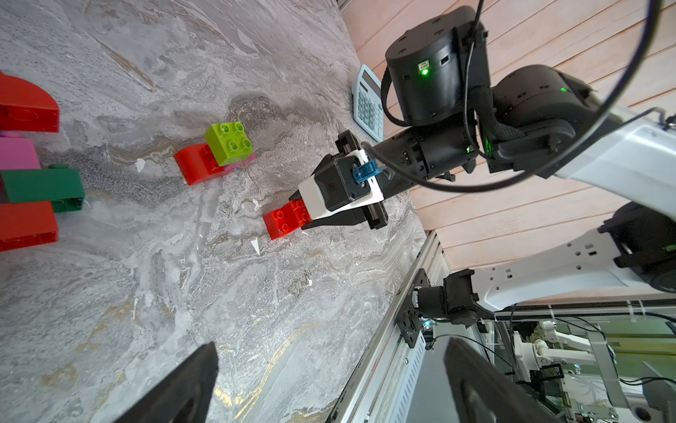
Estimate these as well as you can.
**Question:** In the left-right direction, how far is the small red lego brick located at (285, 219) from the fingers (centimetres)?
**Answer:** 5.7 centimeters left, approximately.

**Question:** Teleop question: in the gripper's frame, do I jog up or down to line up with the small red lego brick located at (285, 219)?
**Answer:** Move down.

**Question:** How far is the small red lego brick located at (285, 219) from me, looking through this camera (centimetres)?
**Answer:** Roughly 28.8 centimeters.

